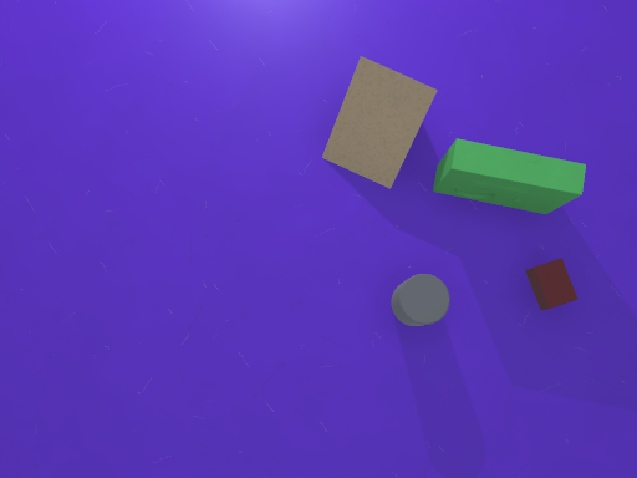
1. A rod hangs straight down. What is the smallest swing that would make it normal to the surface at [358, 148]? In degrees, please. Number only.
45
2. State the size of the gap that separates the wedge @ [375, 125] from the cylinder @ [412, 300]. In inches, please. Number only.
4
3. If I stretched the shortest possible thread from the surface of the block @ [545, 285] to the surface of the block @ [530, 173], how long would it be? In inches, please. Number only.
2
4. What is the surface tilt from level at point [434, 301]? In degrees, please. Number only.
0
